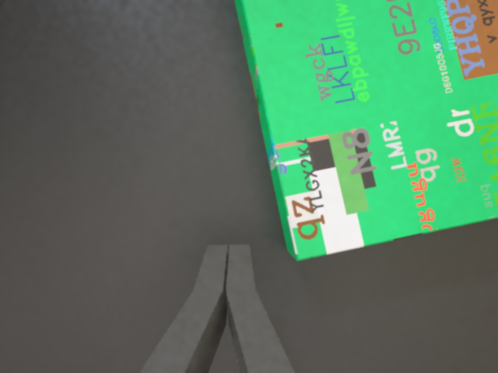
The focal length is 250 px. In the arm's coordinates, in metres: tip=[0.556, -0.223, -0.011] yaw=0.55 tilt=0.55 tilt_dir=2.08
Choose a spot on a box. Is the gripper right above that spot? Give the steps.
Box: at (375, 116)
Spot straight below the gripper: (232, 250)
Offset right in the picture ≈ 0.072 m
Offset up in the picture ≈ 0.067 m
Picture right, in the arm's axes = (cos(yaw), sin(yaw)) = (cos(0.55), sin(0.55)) = (0.853, 0.523)
Picture up, in the arm's axes = (-sin(yaw), cos(yaw)) = (-0.523, 0.853)
Move = offset right × picture right + offset up × picture up = 0.072 × (0.853, 0.523) + 0.067 × (-0.523, 0.853) = (0.026, 0.095) m
Goal = tip + move = (0.556, -0.223) + (0.026, 0.095) = (0.582, -0.128) m
Length of the move = √(0.026² + 0.095²) = 0.098 m
Lined up (within 0.02 m)? 0.098 ≥ 0.02, so no
